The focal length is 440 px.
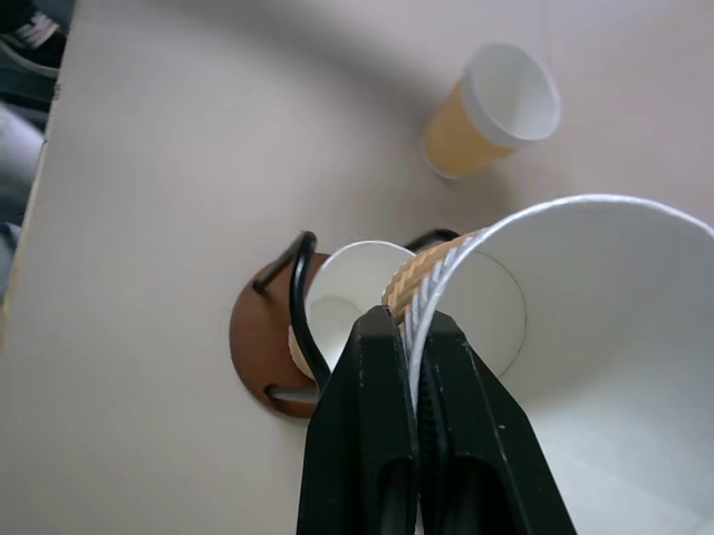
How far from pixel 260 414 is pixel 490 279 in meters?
0.184

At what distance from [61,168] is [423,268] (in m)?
0.256

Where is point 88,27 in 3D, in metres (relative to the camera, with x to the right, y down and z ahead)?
(-0.169, -0.155, 0.279)

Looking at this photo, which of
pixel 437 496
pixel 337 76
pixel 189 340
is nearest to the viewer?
pixel 437 496

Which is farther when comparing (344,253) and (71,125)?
(71,125)

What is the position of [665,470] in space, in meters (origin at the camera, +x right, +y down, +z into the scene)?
(0.072, 0.047, 0.100)

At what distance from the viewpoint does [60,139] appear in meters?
0.259

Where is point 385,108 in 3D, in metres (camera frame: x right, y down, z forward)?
(0.028, -0.128, 0.354)

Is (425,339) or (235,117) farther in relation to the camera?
(235,117)

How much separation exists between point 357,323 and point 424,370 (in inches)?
0.58

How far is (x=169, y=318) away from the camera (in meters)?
0.258

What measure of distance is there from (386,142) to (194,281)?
182 mm

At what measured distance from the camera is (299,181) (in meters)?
0.311

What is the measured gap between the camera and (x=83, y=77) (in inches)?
10.69

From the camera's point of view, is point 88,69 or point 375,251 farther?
point 88,69

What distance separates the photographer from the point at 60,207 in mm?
251

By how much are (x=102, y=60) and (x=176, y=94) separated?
48 millimetres

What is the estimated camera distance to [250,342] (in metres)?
0.265

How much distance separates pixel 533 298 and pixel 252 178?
0.217 meters

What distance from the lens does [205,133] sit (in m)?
0.293

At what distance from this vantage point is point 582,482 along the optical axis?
0.357ft

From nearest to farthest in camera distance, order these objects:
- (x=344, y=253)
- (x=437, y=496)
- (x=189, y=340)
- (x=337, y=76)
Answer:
(x=437, y=496), (x=344, y=253), (x=189, y=340), (x=337, y=76)

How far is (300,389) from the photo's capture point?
0.865 ft
